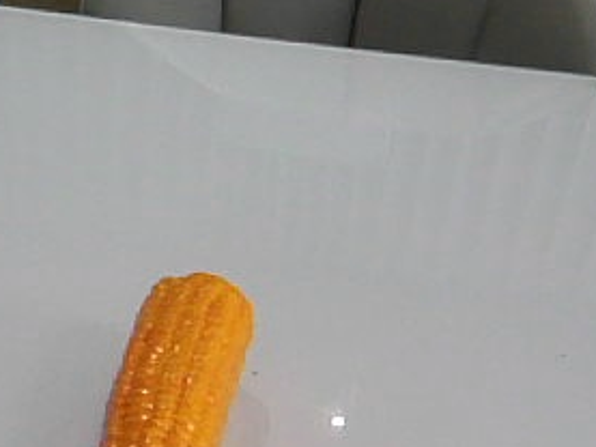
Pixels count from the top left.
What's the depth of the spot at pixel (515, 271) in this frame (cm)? 56.1 cm
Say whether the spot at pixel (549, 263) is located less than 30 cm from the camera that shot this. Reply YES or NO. NO
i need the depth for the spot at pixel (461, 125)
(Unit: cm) 75.4 cm
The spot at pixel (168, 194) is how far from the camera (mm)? 598 mm
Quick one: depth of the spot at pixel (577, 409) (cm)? 45.1 cm
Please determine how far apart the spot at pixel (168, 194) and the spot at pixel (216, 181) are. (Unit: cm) 3.5 cm
